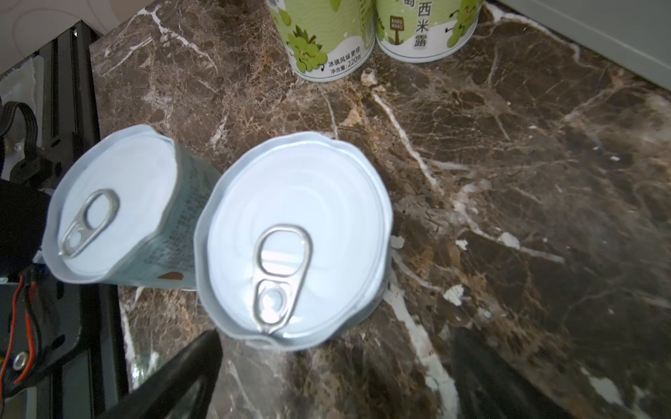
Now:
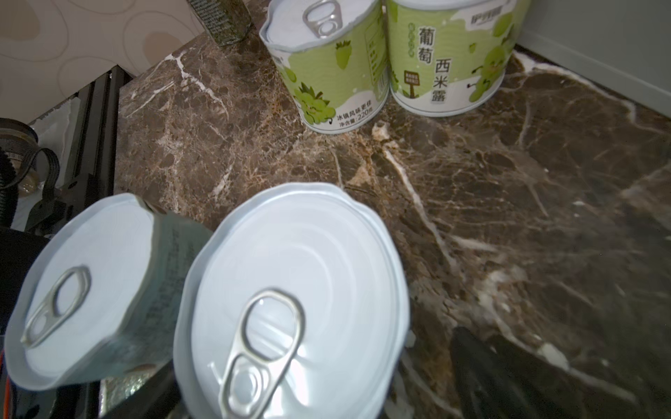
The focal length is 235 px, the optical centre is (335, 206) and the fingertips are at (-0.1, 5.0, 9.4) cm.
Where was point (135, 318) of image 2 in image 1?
[170, 221]
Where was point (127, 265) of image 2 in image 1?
[155, 181]
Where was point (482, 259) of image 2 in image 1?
[457, 176]
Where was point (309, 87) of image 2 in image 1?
[303, 30]
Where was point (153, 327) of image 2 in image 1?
[183, 235]
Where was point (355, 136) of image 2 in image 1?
[345, 83]
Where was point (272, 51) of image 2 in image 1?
out of view
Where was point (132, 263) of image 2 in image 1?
[158, 179]
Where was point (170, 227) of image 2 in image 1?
[187, 153]
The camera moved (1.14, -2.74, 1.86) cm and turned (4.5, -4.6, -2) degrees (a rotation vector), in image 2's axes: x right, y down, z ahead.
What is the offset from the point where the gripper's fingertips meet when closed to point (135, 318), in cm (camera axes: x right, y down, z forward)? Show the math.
Same point in image 1: (170, 221)
Lens distortion: small
With the camera's turn undone = (170, 221) rotated by (-4.5, 4.6, 2) degrees = (195, 233)
Shift in y = 233 − 318 = -85 px
Pixels from centre = 233 − 206 = 27 px
Depth = (focal length × move down − pixels from centre × move ahead) / shift = (235 × (-2.74) − 27 × 1.86) / (-85) = (-643.9 − 50.22) / (-85) = -694.12 / (-85) = 8.2 cm
Right of the camera ≈ -6.9 cm
Down from the camera ≈ 3.6 cm
Offset = (right, down, depth) − fingertips = (-6.9, 3.6, 8.2) − (-0.1, 5.0, 9.4) = (-6.8, -1.4, -1.2) cm
If I closed now, would that point be between the fingertips? no
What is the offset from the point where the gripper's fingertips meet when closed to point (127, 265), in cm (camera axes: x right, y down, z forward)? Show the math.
Same point in image 1: (155, 181)
Lens distortion: small
With the camera's turn undone = (155, 181) rotated by (-4.5, 4.6, 2) degrees = (185, 195)
Shift in y = 195 − 265 = -70 px
Pixels from centre = 195 − 206 = -11 px
Depth = (focal length × move down − pixels from centre × move ahead) / shift = (235 × (-2.74) − (-11) × 1.86) / (-70) = (-643.9 − (-20.46)) / (-70) = -623.44 / (-70) = 8.9 cm
Right of the camera = (x − centre x) × depth / focal length = (127 − 335) × 8.9 / 235 = -7.9 cm
Down from the camera = (y − centre y) × depth / focal length = (265 − 206) × 8.9 / 235 = 2.2 cm
Offset = (right, down, depth) − fingertips = (-7.9, 2.2, 8.9) − (-0.1, 5.0, 9.4) = (-7.8, -2.8, -0.5) cm
If I closed now, would that point be between the fingertips? no
